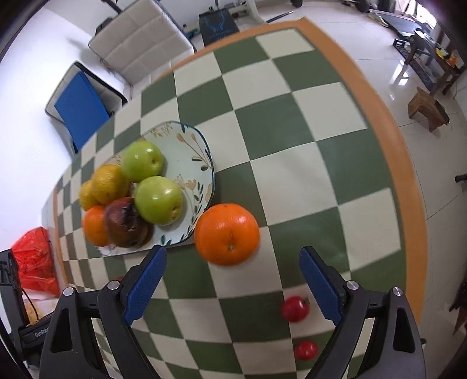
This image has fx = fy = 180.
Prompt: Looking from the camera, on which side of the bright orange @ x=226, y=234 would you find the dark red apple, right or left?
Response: Left

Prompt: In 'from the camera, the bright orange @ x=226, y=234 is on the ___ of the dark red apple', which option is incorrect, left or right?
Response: Left

